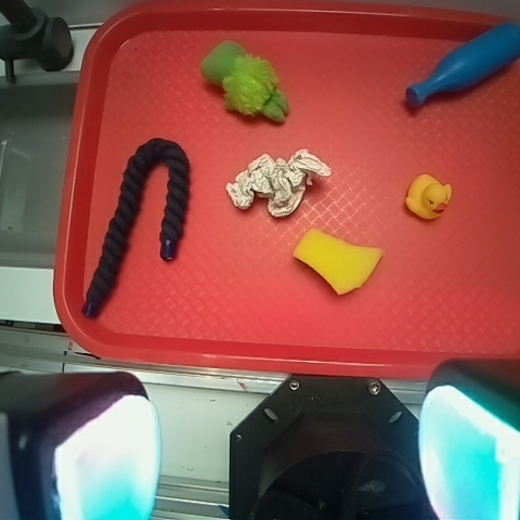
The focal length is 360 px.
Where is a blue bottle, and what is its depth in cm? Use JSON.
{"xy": [467, 65], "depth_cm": 27.5}
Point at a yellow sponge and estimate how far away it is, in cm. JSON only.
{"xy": [339, 261], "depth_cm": 27.0}
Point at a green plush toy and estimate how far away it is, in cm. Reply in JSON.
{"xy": [245, 80], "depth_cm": 28.3}
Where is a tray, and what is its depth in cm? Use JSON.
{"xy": [317, 349], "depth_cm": 28.0}
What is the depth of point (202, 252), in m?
0.294
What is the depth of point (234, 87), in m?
0.286
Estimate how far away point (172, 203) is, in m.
0.290
